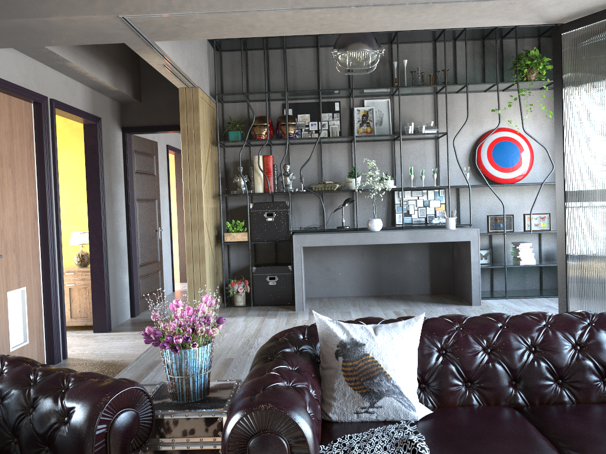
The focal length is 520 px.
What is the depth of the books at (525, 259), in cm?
649.6
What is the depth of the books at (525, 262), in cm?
649.5
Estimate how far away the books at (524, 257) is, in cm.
649.5
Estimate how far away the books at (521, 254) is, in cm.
650.4
